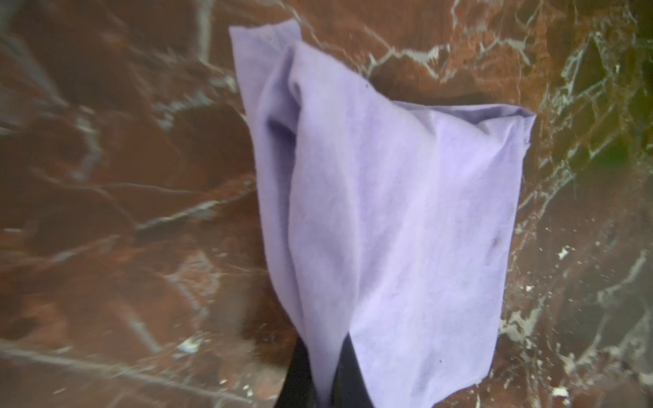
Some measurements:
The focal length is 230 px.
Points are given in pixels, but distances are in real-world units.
[INFO] d(point (x=317, y=321), point (x=509, y=22)): 23.5 centimeters
[INFO] shallower of point (x=509, y=22) and point (x=120, y=100): point (x=120, y=100)
[INFO] viewer distance to point (x=544, y=326): 23.2 centimeters
[INFO] point (x=110, y=153) vs point (x=357, y=61) farther: point (x=357, y=61)
[INFO] depth to point (x=151, y=343): 13.5 centimeters
[INFO] sensor-to-point (x=317, y=321) distance: 8.0 centimeters
